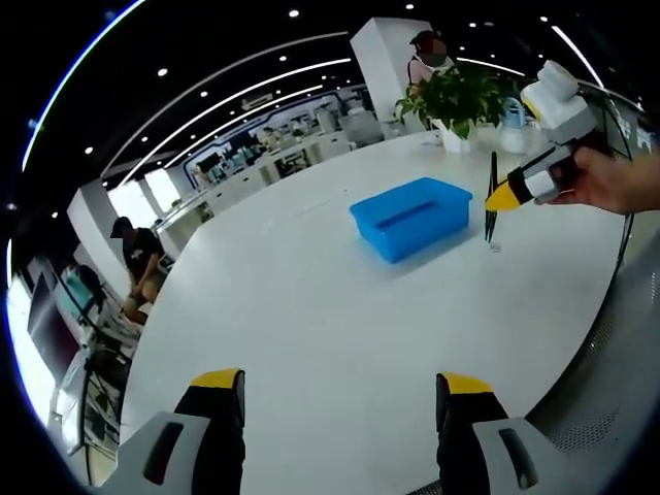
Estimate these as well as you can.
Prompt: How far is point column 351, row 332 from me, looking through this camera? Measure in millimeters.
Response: The distance between the lens and point column 351, row 332 is 237 millimetres.

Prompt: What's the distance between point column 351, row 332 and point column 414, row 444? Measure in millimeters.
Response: The actual distance between point column 351, row 332 and point column 414, row 444 is close to 140 millimetres.

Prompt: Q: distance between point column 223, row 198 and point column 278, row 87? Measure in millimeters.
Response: Taking depth into account, point column 223, row 198 and point column 278, row 87 are 3618 millimetres apart.

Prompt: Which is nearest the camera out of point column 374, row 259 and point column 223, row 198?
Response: In the depth comparison of point column 374, row 259 and point column 223, row 198, the closer one is point column 374, row 259.

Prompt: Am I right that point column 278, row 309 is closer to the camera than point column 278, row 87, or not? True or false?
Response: true

